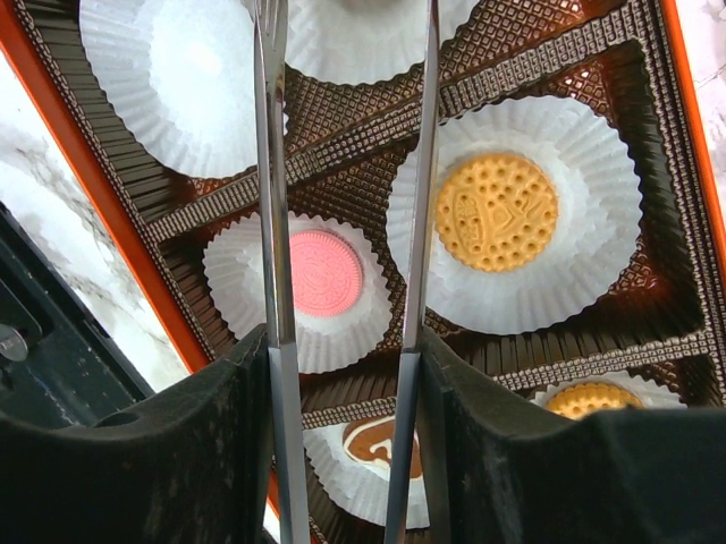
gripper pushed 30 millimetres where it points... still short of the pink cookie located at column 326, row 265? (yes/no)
Yes
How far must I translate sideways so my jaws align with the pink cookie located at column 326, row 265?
Looks like 1.3 centimetres left.
